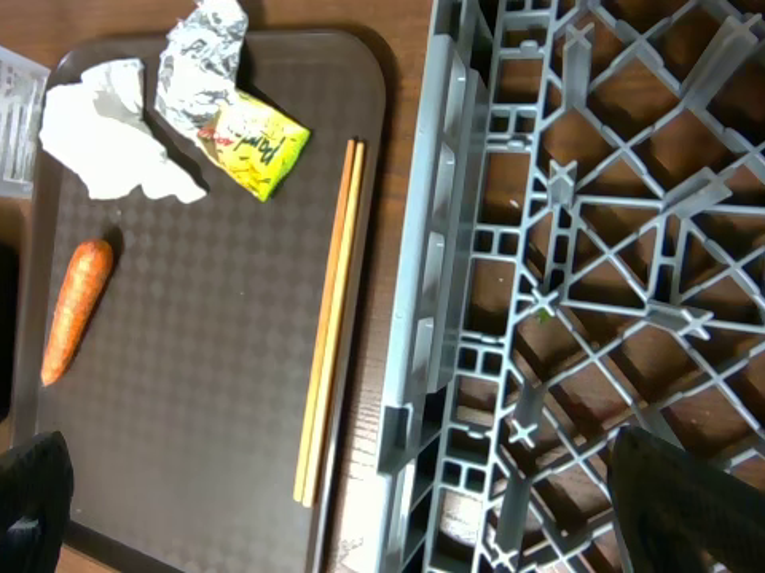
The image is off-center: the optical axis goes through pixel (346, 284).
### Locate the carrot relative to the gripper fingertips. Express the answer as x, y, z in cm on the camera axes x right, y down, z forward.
(-19.3, -4.9, 29.4)

